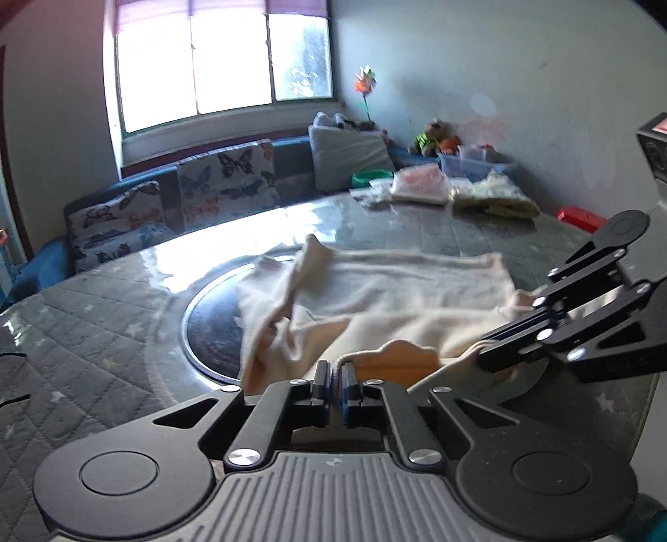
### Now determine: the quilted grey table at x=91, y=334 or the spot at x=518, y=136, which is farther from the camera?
spot at x=518, y=136

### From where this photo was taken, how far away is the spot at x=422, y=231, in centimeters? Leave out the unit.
49.0

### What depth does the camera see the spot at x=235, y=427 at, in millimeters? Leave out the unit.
84

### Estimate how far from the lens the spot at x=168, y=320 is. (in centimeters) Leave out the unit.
32.2

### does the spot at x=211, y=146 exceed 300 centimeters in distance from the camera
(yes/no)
no

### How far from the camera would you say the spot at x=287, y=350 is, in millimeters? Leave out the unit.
233

